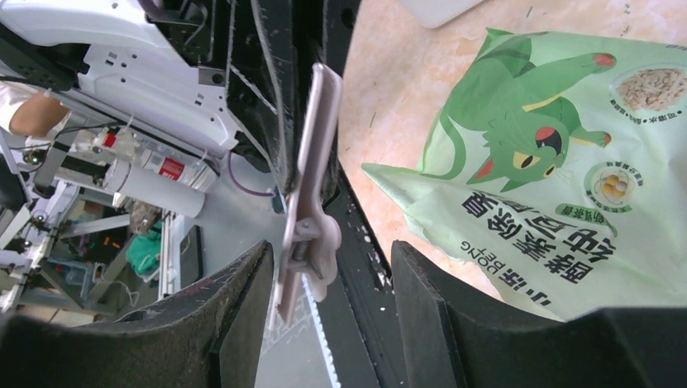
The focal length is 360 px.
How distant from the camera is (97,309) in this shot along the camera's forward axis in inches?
131.82

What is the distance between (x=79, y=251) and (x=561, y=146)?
383.0cm

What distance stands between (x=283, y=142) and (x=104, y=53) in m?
0.388

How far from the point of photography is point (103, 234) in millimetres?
2970

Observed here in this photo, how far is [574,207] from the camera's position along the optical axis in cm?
26.9

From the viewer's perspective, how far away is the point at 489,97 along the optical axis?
0.367 meters

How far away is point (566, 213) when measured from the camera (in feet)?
0.896

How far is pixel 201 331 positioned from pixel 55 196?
3594mm

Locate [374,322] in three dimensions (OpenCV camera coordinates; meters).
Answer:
(0.036, 0.151, 0.418)

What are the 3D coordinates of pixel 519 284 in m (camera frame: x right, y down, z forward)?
(0.119, 0.061, 0.239)

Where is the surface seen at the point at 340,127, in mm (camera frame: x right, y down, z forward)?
(-6, -113, 610)

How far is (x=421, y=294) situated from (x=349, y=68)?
2.017 feet

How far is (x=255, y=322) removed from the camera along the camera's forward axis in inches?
4.50

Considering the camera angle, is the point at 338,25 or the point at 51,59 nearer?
the point at 338,25

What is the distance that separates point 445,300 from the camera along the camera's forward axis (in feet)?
0.277

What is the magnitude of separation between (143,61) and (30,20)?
0.110m

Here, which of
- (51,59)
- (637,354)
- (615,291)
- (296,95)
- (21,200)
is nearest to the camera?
(637,354)

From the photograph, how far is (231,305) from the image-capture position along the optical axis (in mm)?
91

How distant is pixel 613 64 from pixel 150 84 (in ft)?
1.596

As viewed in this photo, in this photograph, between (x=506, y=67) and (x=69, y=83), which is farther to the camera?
(x=69, y=83)

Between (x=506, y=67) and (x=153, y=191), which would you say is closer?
(x=506, y=67)

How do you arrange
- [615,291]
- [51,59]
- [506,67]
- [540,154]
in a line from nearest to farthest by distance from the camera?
[615,291], [540,154], [506,67], [51,59]

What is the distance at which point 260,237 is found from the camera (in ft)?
2.132
